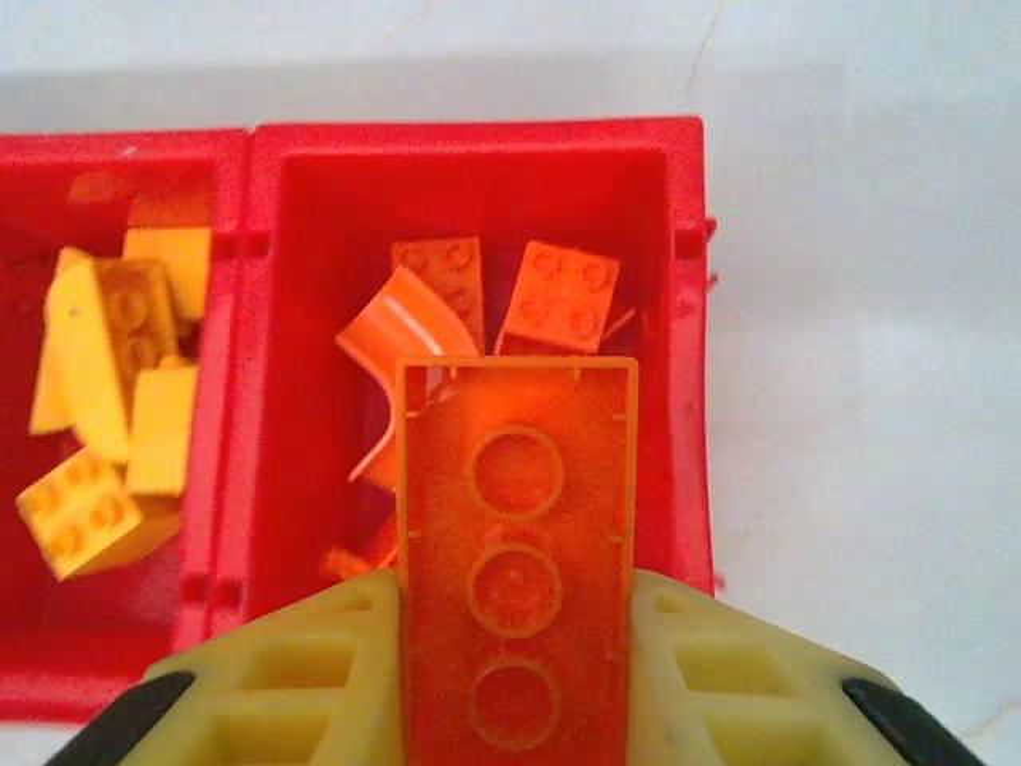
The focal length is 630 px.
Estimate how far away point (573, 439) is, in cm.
8.1
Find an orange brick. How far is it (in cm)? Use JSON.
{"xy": [449, 264], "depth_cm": 21.5}
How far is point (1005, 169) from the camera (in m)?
0.225
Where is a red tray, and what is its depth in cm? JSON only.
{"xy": [80, 639], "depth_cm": 21.9}
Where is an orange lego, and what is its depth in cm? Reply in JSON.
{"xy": [516, 447], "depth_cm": 8.1}
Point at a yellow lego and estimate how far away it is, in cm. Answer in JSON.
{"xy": [90, 527], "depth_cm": 19.6}
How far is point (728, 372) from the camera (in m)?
0.225
